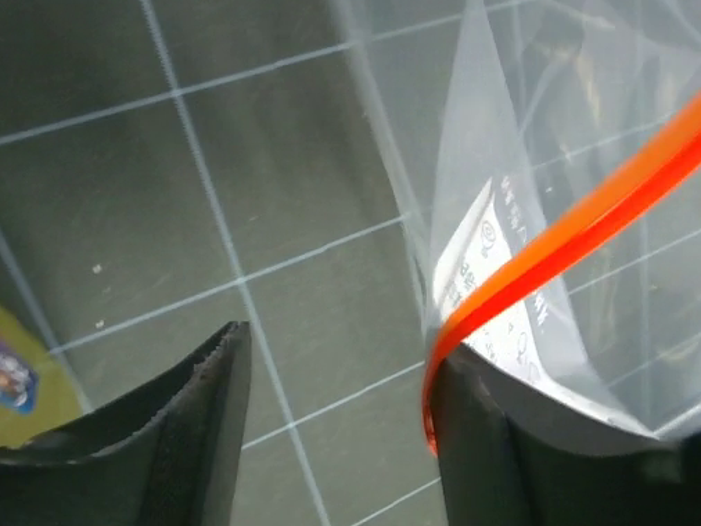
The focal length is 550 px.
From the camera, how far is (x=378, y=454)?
0.40m

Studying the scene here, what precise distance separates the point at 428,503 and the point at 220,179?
302 mm

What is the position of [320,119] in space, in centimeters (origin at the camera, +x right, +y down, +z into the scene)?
(-1.7, -8.1, 30.8)

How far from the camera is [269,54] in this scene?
0.29m

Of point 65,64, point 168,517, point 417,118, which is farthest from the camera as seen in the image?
point 417,118

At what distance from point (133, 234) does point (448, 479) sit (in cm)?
22.4

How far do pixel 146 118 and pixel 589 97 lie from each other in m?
0.29

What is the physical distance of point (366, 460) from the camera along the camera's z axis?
0.39m

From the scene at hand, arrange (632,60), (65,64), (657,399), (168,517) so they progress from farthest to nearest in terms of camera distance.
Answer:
1. (657,399)
2. (632,60)
3. (65,64)
4. (168,517)

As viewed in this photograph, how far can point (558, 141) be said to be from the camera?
0.37 meters

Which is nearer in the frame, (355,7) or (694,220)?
(355,7)

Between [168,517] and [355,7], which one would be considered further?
[355,7]

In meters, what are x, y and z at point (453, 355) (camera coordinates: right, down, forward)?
(0.022, 0.020, 0.117)

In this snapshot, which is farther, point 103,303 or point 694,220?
point 694,220

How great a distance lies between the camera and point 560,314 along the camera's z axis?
424 millimetres

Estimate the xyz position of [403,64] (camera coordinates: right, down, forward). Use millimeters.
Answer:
(31, -116, 319)

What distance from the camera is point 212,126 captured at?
286mm

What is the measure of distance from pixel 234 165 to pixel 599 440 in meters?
0.26

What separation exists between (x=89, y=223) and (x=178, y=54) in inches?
3.79

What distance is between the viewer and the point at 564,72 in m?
0.36

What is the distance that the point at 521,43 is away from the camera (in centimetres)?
34.3

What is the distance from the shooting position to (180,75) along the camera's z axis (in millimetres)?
273

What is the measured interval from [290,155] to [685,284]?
0.38 meters
